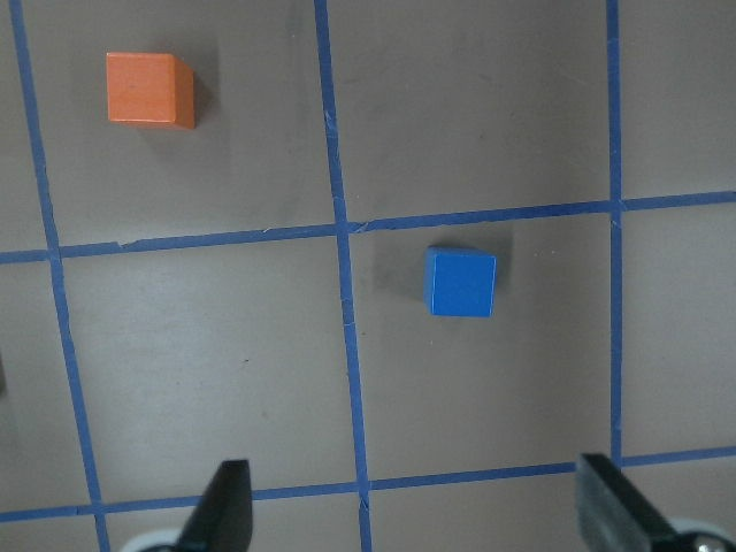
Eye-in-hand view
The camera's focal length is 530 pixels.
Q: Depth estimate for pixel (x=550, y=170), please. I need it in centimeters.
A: It's 45.5 cm away.
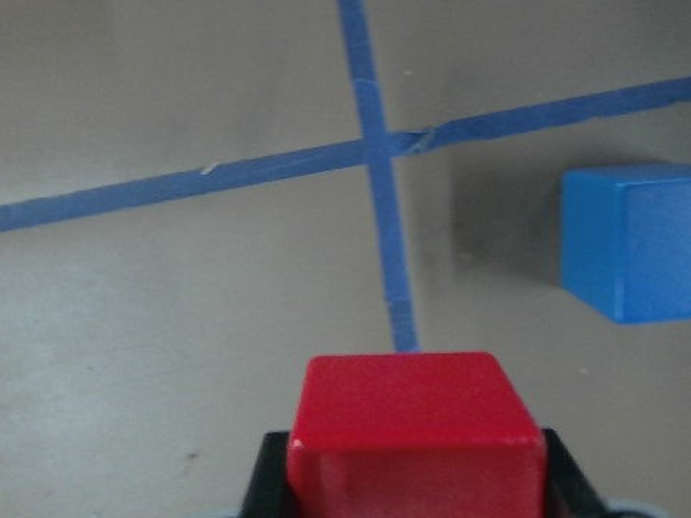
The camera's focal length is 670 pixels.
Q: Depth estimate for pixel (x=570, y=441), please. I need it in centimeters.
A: It's 28.8 cm away.
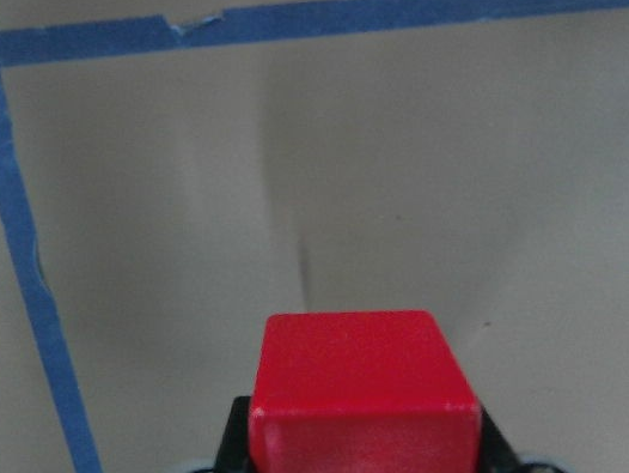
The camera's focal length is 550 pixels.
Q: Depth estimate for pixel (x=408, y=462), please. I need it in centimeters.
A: It's 12.2 cm away.
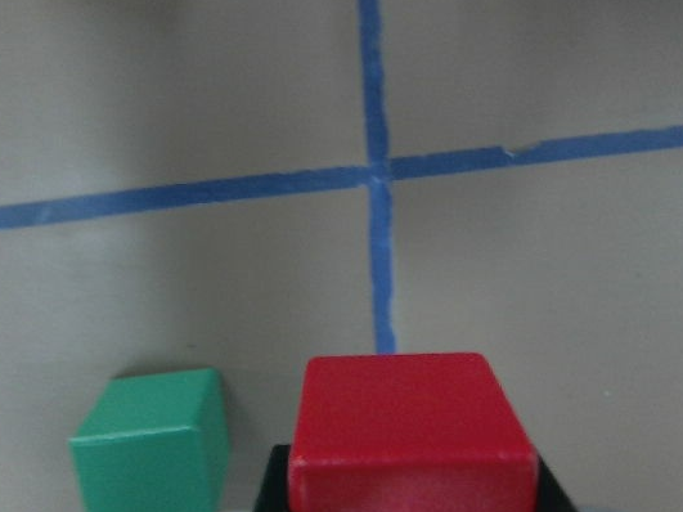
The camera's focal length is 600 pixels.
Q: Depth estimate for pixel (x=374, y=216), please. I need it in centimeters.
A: It's 26.3 cm away.
